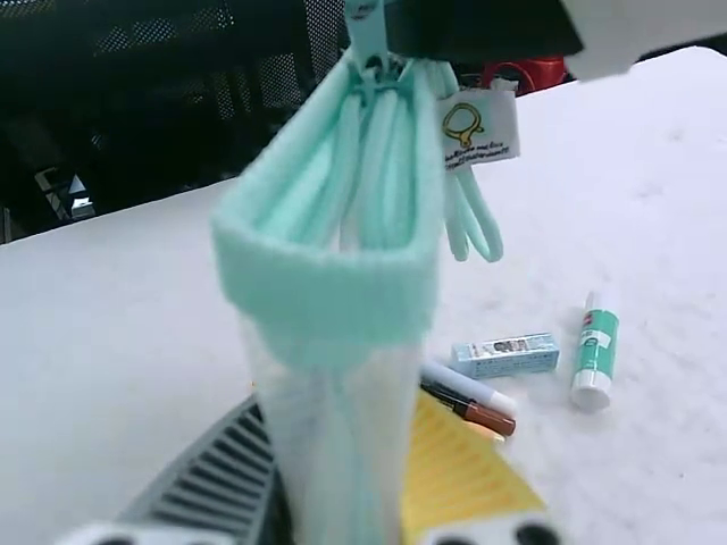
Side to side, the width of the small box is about 0.8 in.
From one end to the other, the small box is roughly 2.3 in.
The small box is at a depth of 11.3 in.
